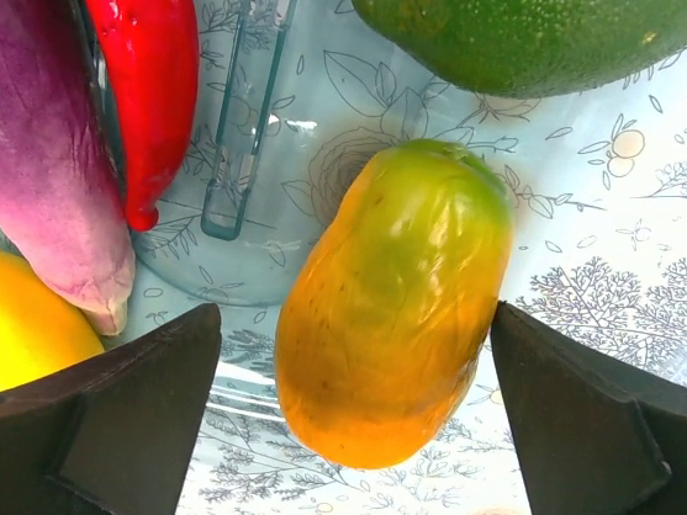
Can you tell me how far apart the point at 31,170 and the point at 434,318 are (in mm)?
111

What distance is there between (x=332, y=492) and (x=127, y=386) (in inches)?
7.94

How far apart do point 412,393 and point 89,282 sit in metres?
0.104

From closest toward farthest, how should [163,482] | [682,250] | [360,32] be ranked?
[163,482]
[360,32]
[682,250]

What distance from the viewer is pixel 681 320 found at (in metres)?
0.191

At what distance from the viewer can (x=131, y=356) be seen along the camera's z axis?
3.90 inches

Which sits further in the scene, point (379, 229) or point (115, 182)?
point (115, 182)

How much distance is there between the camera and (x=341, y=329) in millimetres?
123

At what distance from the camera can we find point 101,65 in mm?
137

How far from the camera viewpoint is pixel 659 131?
0.152 meters

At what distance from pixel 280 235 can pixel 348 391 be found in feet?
0.240

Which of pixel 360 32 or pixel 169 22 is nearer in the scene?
pixel 169 22

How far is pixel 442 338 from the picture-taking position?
0.399ft

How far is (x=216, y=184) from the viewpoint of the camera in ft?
0.559

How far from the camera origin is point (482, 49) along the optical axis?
9.0 centimetres

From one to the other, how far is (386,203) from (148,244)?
10.8 centimetres

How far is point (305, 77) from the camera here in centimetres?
15.0

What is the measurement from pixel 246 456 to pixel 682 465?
0.224 meters

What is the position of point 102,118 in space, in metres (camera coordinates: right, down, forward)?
(-0.069, -0.040, 0.140)

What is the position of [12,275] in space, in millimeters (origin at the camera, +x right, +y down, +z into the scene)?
(-107, 6, 158)

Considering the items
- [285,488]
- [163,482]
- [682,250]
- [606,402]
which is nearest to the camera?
[606,402]

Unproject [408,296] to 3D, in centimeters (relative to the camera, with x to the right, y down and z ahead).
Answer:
(1.6, 0.9, 11.8)

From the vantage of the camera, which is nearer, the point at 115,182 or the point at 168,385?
the point at 168,385
